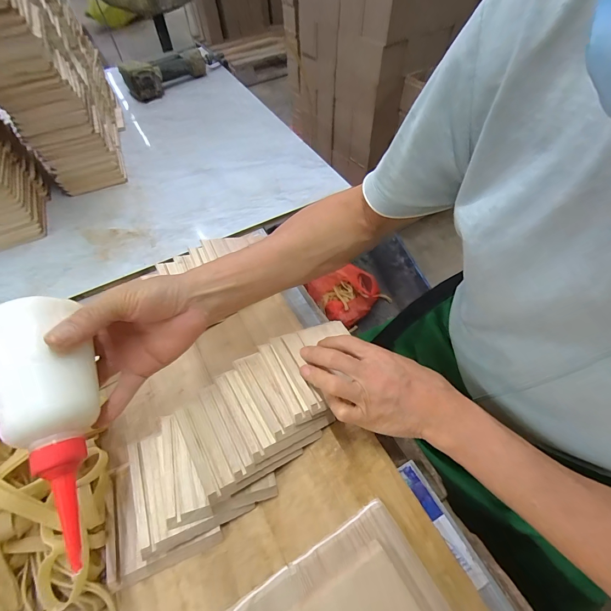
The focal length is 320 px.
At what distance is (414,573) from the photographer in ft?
0.852

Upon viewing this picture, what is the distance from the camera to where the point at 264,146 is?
64.3 centimetres

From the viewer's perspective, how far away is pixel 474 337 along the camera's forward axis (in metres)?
0.321

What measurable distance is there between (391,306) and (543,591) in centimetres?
93.8

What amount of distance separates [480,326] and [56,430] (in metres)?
0.338

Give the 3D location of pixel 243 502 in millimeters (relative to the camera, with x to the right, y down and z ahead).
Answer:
(-55, 175, 288)

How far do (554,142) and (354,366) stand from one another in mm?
213

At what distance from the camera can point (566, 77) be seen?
0.591ft

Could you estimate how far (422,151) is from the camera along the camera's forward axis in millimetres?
264

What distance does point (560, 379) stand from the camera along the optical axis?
24.1 cm

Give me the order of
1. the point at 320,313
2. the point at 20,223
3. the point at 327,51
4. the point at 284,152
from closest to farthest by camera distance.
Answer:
the point at 320,313
the point at 20,223
the point at 284,152
the point at 327,51

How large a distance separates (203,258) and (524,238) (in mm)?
369

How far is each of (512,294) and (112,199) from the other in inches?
24.05

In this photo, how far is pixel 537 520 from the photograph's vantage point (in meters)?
0.240

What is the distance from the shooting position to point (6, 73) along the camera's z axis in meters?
0.421

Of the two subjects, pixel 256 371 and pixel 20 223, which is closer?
pixel 256 371

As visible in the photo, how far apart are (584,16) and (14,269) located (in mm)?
655

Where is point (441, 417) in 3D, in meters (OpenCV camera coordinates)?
(0.117, 0.096, 0.279)

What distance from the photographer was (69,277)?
46.0 cm

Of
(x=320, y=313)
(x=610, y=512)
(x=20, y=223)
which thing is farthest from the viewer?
(x=20, y=223)

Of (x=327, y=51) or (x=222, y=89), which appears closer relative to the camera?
(x=222, y=89)

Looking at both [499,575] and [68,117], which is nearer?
[499,575]

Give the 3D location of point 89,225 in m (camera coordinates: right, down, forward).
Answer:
(-0.351, -0.129, 0.526)
